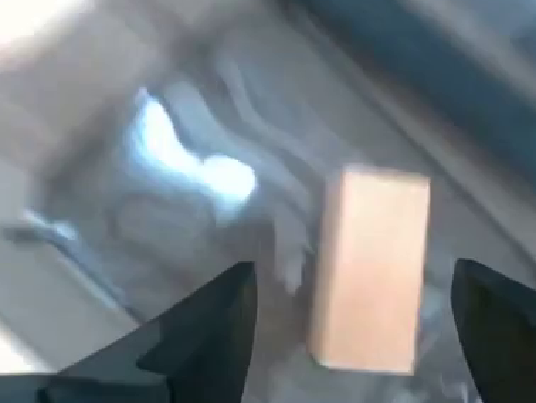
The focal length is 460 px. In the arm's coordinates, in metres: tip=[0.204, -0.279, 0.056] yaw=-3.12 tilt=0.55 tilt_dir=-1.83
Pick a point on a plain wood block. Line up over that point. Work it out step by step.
Plain wood block: at (370, 270)
Spot straight below the gripper: (335, 283)
Gap right in the image: about 0.011 m
Gap up in the image: about 0.004 m
Image right, in the arm's axes = (cos(yaw), sin(yaw)) = (cos(-3.12), sin(-3.12)) = (-1.000, -0.022)
Image up, in the arm's axes = (-sin(yaw), cos(yaw)) = (0.022, -1.000)
Move = gap right * image right + gap up * image up = 0.011 * (-1.000, -0.022) + 0.004 * (0.022, -1.000) = (-0.011, -0.004) m
New position = tip + move = (0.204, -0.279) + (-0.011, -0.004) = (0.193, -0.283) m
Length of the move = sqrt((-0.011)^2 + (-0.004)^2) = 0.012 m
Lined up already (within 0.02 m)? 0.012 < 0.02, so yes
